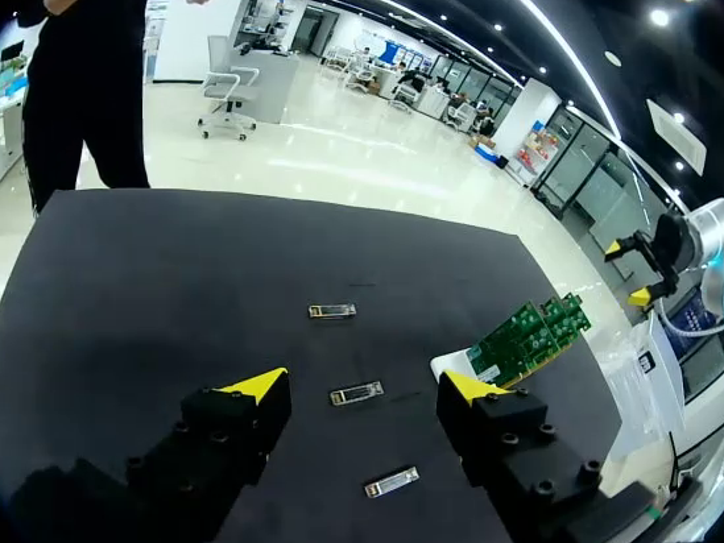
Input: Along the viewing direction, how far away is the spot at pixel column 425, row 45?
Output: 4.513 metres
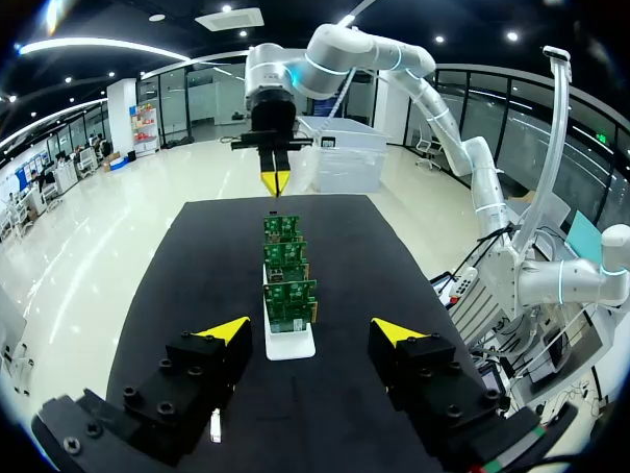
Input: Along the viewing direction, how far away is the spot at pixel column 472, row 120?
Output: 3.155 metres
